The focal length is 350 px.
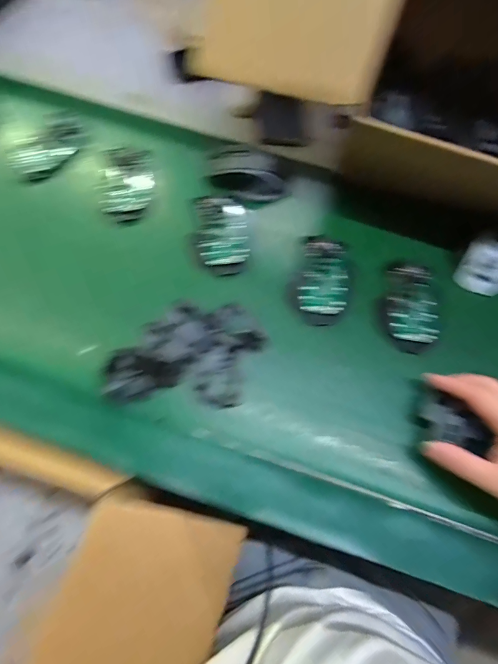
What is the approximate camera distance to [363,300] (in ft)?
1.32

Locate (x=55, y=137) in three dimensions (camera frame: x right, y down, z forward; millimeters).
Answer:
(-266, -269, 483)

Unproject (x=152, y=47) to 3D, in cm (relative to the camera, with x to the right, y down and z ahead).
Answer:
(-16.1, -47.8, 58.2)

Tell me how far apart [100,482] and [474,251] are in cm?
47.0

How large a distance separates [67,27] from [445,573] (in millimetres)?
905

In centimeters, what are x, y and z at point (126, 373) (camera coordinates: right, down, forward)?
(-12.4, 4.2, 36.0)

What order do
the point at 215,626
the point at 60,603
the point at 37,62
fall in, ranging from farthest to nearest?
the point at 37,62 → the point at 215,626 → the point at 60,603

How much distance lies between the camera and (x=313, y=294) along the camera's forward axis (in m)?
0.41

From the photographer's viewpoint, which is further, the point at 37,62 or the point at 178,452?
the point at 37,62

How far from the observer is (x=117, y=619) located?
11.88 inches

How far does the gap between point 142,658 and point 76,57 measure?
0.84 m

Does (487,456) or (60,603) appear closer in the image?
(60,603)

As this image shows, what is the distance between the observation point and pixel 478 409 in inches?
12.74

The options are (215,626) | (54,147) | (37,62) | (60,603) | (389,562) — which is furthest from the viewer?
(37,62)

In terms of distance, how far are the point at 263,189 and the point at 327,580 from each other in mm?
492

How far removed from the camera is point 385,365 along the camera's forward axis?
15.72 inches

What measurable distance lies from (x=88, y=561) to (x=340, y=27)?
1.709ft

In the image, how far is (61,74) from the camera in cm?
61.0

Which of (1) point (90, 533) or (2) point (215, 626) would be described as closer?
(1) point (90, 533)

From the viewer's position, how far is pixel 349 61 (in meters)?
0.33

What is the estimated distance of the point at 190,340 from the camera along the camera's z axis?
0.37 metres

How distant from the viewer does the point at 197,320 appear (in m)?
0.38

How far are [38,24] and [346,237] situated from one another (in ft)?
2.07
